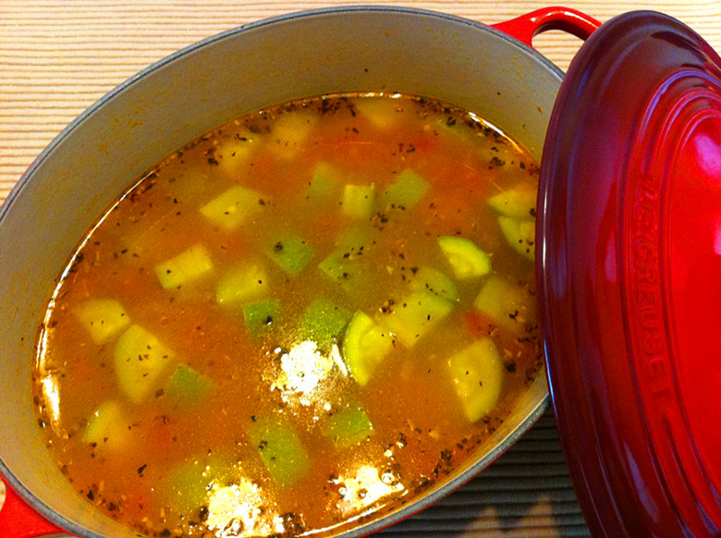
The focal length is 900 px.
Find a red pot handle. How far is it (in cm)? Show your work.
Pixel: (548, 23)
Opposite edges: (494, 27), (598, 21)
Apparent size = sqrt((598 - 494)^2 + (27 - 21)^2) = 104 px
True size ≈ 5.8 cm
Depth = focal length * true size / apparent size = 900 * 5.8 / 104 = 50.2 cm
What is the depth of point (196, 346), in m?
0.505
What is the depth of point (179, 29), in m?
0.636
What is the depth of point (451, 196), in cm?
54.8
